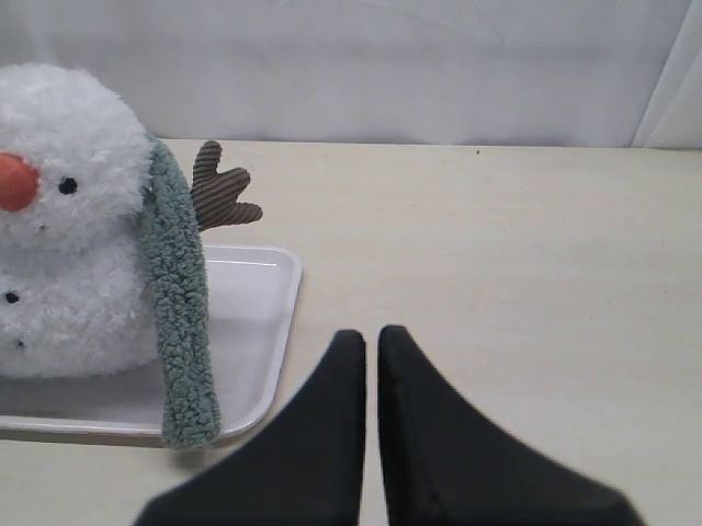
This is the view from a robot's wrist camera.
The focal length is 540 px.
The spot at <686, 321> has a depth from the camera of 0.413 meters.
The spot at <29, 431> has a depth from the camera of 0.317 meters.
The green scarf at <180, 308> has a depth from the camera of 0.285 meters.
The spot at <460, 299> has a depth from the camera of 0.429 meters.
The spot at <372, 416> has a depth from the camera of 0.104 meters.
